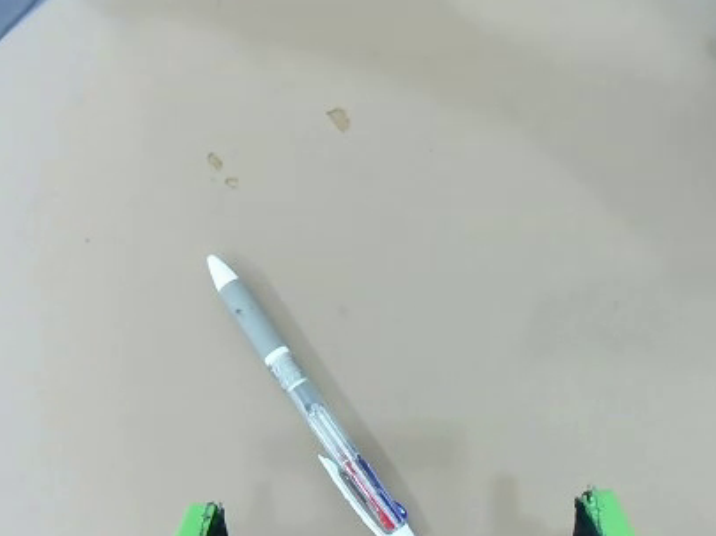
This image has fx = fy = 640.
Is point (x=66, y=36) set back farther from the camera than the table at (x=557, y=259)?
Yes
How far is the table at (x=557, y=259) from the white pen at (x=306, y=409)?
11.4 cm
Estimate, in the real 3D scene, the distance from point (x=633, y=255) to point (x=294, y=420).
15.0 cm
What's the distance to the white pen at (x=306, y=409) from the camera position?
24.0 cm
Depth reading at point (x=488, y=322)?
24.2 cm
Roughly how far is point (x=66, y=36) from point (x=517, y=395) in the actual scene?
29.3 cm
